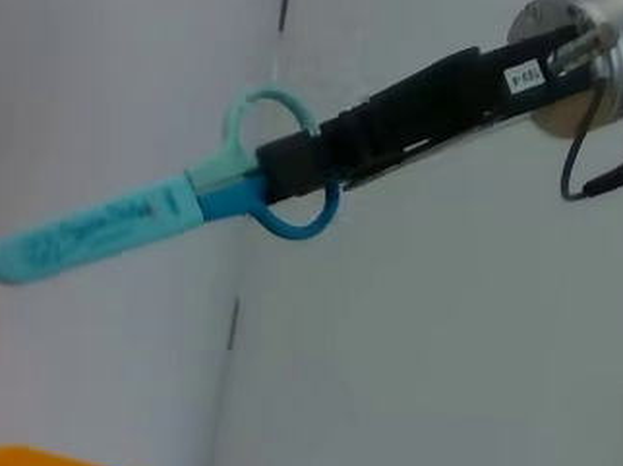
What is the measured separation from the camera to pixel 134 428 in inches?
31.49

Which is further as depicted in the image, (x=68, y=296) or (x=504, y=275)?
(x=504, y=275)

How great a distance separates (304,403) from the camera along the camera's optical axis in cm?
90.3

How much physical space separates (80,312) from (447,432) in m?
0.299

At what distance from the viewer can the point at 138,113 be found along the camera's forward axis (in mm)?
749

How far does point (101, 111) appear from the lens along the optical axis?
71.0 cm

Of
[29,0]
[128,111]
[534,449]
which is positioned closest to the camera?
[29,0]

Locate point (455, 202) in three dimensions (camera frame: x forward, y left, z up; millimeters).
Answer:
(877, -107, 23)

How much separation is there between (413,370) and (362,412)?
5.1cm

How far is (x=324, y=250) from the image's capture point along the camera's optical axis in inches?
35.80

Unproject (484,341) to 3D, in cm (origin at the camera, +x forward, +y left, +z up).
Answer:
(86.0, -12.7, -8.0)

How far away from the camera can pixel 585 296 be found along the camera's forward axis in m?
0.839

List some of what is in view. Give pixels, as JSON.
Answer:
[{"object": "light-blue plastic-handled scissors", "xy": [149, 217]}]

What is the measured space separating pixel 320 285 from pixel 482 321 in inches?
5.14

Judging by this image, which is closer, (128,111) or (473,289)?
(128,111)

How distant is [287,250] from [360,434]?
0.154 m

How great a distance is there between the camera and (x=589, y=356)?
2.736 ft

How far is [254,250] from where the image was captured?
0.929 meters
